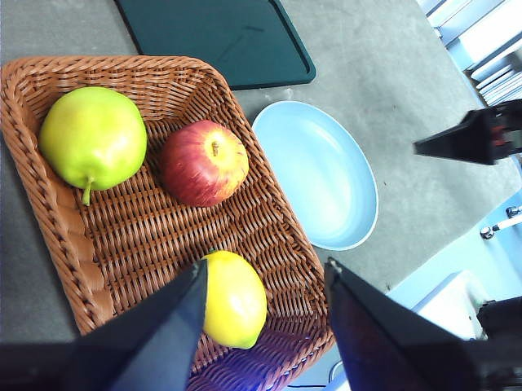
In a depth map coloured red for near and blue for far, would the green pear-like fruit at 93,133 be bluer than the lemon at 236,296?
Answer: Yes
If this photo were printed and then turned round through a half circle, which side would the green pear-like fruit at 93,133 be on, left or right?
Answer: Right
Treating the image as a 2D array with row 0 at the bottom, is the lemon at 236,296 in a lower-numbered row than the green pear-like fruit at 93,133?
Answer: Yes
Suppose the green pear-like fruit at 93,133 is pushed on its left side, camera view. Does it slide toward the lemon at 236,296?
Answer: Yes
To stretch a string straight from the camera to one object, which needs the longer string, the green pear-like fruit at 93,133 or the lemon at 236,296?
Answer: The green pear-like fruit
